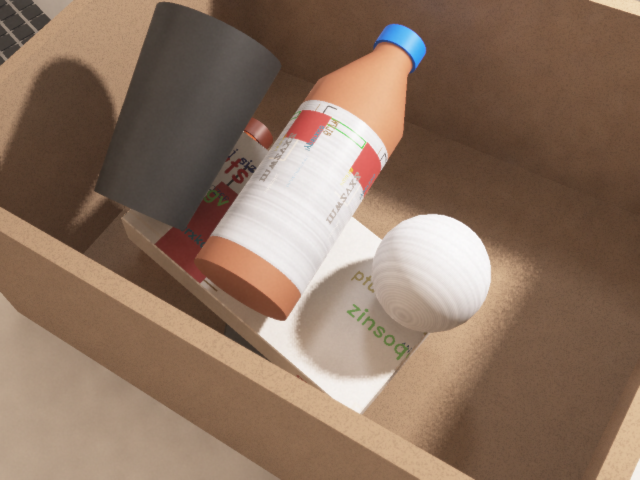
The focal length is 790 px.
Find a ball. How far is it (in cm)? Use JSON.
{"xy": [431, 273], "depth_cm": 41.6}
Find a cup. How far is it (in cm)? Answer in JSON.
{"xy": [183, 112], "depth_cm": 43.0}
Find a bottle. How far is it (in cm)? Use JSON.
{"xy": [313, 179], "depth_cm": 43.1}
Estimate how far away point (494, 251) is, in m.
0.562
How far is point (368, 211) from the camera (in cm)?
59.2
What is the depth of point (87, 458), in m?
0.511
